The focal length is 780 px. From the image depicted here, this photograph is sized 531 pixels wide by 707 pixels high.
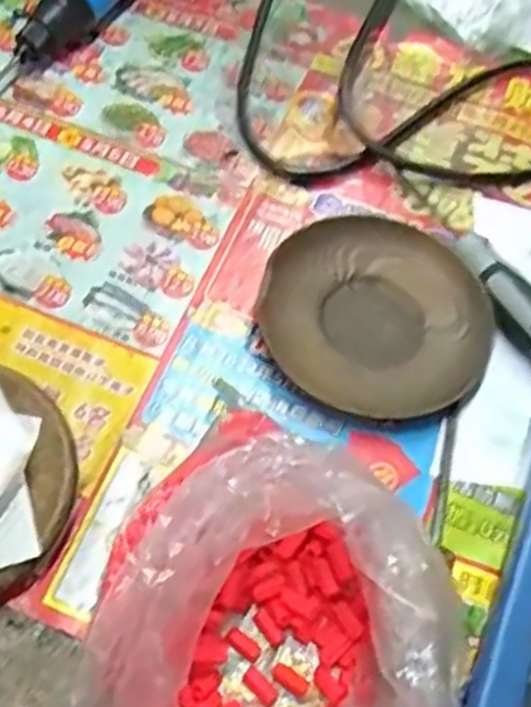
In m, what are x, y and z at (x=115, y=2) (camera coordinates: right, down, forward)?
(-0.094, -0.220, 0.488)

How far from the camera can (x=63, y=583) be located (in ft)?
1.074

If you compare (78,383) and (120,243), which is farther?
(120,243)

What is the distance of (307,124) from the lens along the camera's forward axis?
1.547ft

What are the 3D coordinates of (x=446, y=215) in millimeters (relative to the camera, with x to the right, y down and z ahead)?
(101, -78, 452)

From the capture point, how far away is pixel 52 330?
38.8 cm

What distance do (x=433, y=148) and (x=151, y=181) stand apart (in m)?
0.169

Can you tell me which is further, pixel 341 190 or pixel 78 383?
pixel 341 190

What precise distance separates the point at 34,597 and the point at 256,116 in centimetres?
29.9

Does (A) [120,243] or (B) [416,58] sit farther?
(B) [416,58]

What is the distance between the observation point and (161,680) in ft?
0.899

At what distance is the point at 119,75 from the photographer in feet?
1.559

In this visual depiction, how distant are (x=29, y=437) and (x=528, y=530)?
0.209m

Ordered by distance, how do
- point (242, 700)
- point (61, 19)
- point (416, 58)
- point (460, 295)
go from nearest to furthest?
1. point (242, 700)
2. point (460, 295)
3. point (61, 19)
4. point (416, 58)

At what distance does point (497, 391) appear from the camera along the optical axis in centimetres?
39.1

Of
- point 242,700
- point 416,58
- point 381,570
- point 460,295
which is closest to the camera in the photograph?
point 381,570

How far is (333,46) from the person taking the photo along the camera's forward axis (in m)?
0.508

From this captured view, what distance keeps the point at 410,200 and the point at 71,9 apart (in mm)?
234

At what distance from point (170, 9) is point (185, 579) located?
1.274 ft

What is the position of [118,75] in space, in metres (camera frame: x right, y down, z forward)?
(-0.090, -0.170, 0.476)

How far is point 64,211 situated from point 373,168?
0.179m

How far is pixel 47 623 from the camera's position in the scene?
12.64 inches

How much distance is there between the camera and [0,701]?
30.5 centimetres
